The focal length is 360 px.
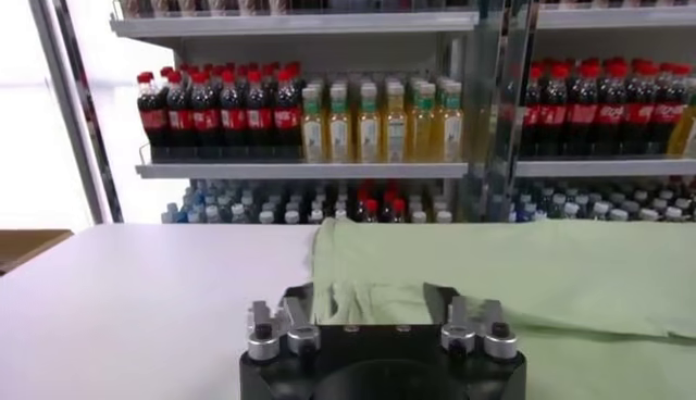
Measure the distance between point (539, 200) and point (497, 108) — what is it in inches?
17.10

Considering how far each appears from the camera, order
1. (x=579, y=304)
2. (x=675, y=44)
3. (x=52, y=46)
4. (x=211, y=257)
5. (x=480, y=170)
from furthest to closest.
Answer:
(x=52, y=46)
(x=675, y=44)
(x=480, y=170)
(x=211, y=257)
(x=579, y=304)

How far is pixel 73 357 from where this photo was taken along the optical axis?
0.819 feet

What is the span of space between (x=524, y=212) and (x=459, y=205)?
0.209m

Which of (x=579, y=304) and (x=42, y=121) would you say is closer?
(x=579, y=304)

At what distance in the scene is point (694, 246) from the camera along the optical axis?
0.377 meters

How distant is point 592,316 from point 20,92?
7.341 feet

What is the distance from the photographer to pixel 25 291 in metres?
0.320

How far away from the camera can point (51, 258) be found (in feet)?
1.219

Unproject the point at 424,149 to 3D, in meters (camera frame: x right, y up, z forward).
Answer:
(0.203, 0.149, 0.951)

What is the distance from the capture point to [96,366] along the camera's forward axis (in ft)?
0.796

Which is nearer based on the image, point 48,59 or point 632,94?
point 632,94

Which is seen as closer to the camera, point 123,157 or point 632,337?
point 632,337

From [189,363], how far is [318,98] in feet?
2.566

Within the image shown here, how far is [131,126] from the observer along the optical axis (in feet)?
5.190

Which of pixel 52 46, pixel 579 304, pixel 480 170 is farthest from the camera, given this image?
pixel 52 46

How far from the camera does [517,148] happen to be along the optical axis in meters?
0.823

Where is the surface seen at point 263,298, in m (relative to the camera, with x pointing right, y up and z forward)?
(-0.072, -0.079, 0.308)

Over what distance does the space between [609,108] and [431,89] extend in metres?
0.450

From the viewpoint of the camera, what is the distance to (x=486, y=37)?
0.821m

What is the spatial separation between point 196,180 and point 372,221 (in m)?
0.658

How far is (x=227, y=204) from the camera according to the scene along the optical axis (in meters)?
1.065

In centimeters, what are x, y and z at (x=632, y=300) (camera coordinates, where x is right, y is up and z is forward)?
(23.9, -8.0, 29.8)
